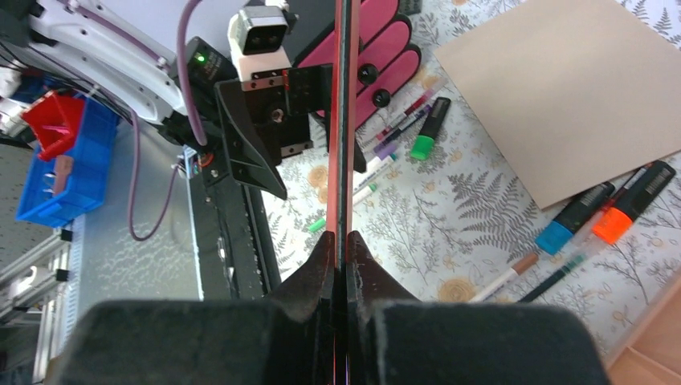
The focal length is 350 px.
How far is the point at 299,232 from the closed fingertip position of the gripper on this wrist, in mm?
427

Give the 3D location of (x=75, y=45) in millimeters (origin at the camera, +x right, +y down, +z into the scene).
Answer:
(-312, -176, 398)

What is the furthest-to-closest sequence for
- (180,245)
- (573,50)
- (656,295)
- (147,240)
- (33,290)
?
(33,290), (147,240), (180,245), (573,50), (656,295)

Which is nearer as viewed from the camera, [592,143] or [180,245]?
[592,143]

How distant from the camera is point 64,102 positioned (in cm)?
86.3

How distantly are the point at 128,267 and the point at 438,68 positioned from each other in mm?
718

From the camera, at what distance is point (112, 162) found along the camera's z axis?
89.8 centimetres

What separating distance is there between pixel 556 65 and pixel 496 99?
0.289 ft

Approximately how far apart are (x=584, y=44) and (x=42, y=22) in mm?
665

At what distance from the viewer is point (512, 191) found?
44.8 centimetres

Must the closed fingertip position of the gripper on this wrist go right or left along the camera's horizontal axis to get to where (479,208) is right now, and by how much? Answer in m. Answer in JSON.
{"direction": "right", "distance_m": 0.180}

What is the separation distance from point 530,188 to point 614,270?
4.81 inches

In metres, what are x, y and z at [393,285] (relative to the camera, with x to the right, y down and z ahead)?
(0.012, 0.022, 0.088)

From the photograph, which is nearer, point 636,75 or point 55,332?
point 636,75

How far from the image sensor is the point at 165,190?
758mm

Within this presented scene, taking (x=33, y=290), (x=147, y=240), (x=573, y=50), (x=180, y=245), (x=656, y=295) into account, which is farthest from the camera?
(x=33, y=290)

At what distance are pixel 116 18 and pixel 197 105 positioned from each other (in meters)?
0.142

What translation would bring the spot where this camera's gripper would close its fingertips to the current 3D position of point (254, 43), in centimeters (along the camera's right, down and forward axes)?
(-8.4, -16.5, 18.2)

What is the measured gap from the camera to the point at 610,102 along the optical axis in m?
0.431

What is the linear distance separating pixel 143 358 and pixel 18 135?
1.327 meters

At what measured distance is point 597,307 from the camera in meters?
0.367

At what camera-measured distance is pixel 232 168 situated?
1.149 ft

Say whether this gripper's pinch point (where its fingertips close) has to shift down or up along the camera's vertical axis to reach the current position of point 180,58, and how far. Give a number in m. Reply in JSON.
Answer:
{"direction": "up", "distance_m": 0.167}

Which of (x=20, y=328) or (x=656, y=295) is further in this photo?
(x=20, y=328)

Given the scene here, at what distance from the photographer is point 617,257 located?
0.375 meters

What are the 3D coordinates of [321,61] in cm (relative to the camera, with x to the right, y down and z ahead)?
(-2.9, -17.6, 45.0)

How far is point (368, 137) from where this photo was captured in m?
0.578
